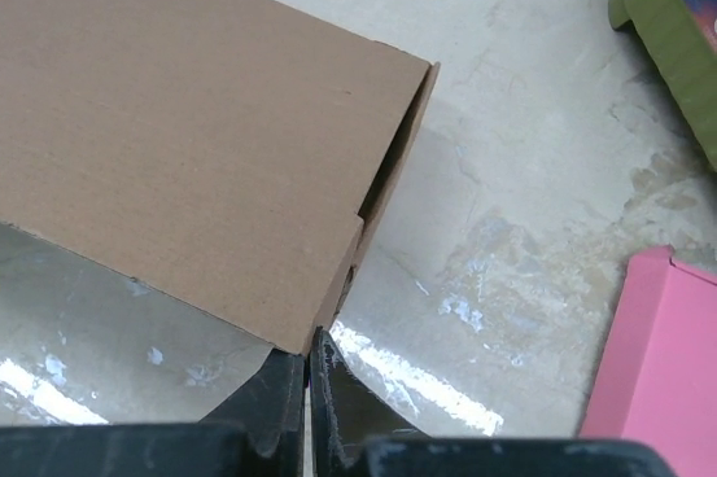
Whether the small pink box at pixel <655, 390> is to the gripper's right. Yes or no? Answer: yes
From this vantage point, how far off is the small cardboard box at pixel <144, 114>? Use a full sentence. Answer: Looking through the camera, the small cardboard box at pixel <144, 114> is about 17.8 cm away.
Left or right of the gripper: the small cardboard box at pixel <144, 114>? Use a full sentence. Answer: The side of the gripper that the small cardboard box at pixel <144, 114> is on is the left.
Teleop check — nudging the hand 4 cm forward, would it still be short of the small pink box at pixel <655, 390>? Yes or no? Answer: yes
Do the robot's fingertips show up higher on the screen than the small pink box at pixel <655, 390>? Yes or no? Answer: Yes.
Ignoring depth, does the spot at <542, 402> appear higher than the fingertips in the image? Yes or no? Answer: No.
